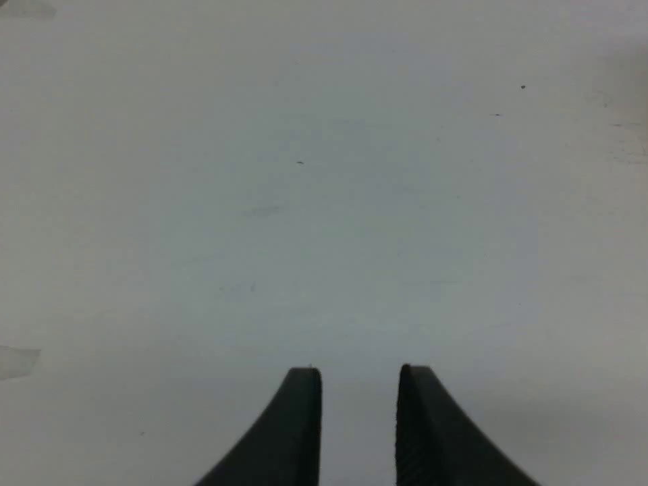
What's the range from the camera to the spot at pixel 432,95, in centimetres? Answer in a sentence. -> The camera sees the spot at pixel 432,95 at a depth of 41.9 cm.
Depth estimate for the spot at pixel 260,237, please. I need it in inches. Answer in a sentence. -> The range from the camera to the spot at pixel 260,237 is 12.2 in.
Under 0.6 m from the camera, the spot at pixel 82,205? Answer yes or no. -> Yes
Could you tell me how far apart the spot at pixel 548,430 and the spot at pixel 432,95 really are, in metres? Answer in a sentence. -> The spot at pixel 548,430 and the spot at pixel 432,95 sit about 0.255 m from each other.
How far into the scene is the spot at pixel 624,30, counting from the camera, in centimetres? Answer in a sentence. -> From where the picture was taken, the spot at pixel 624,30 is about 50.5 cm away.
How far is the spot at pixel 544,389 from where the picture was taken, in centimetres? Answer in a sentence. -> The range from the camera to the spot at pixel 544,389 is 24.6 cm.
